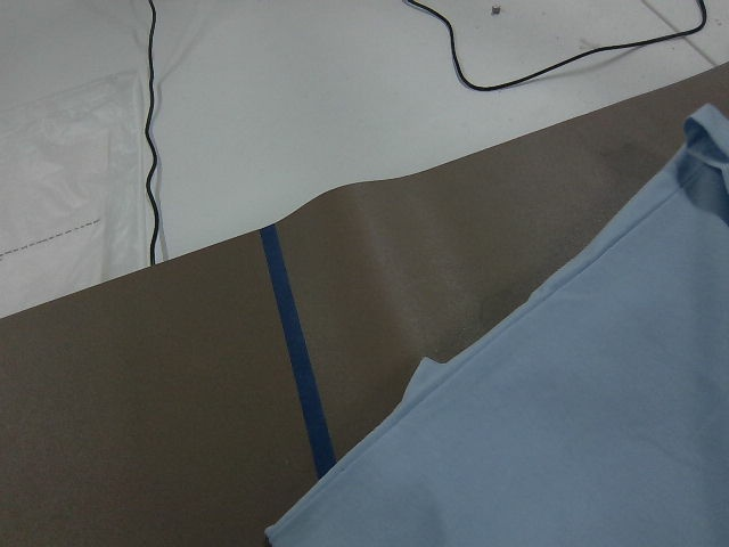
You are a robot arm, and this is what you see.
(1) Quick one: the surface at (260, 458) or the surface at (47, 156), which is farther out from the camera?
Solution: The surface at (47, 156)
(2) Is the separation between the surface at (559, 164) and the camera under 0.6 metres?
Solution: Yep
(3) How far away does the surface at (641, 198) sit from the point where this was shot, in metres? No need to be exact.
Solution: 0.28 metres
